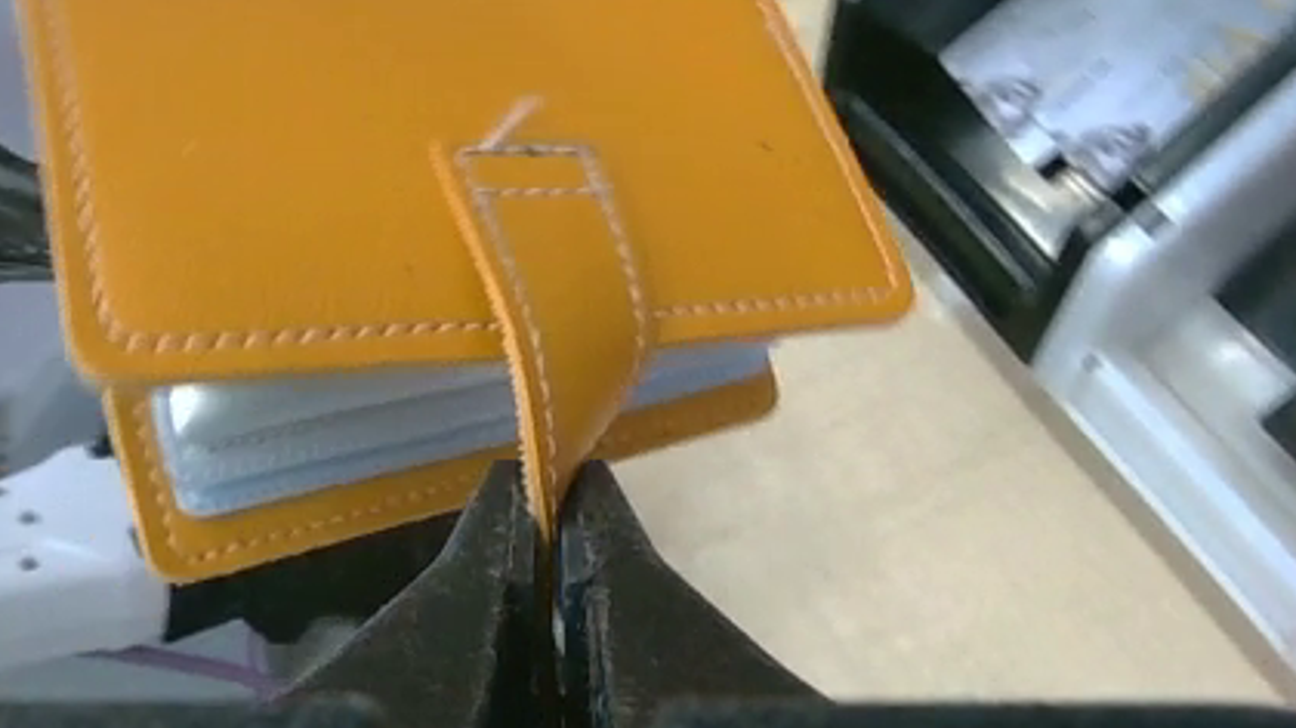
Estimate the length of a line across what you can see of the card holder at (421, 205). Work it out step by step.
Real span ≈ 9.7 cm
Opposite edges: (57, 266), (849, 156)
Span in pixels = sqrt((849 - 57)^2 + (266 - 156)^2) = 800 px
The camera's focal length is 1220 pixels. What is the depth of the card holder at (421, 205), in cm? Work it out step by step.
Depth = focal length * real span / span in pixels = 1220 * 9.7 / 800 = 14.8 cm
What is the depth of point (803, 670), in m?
0.445
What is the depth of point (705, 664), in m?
0.084
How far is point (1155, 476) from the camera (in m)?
0.348
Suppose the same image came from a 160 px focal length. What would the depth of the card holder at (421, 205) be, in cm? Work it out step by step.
Depth = focal length * real span / span in pixels = 160 * 9.7 / 800 = 1.9 cm
